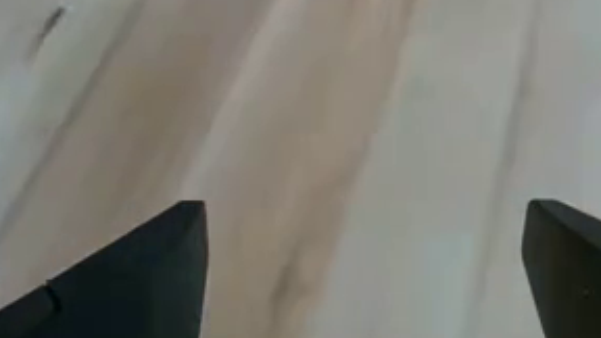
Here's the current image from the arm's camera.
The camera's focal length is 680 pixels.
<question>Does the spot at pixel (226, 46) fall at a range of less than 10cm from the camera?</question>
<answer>nope</answer>
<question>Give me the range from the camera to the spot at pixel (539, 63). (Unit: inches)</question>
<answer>9.3in</answer>
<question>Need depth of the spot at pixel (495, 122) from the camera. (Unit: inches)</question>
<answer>8.7in</answer>
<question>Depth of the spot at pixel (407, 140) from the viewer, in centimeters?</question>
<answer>20.5cm</answer>
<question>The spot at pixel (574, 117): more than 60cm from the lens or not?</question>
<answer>nope</answer>
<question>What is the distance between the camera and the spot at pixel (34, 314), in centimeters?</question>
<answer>6.9cm</answer>
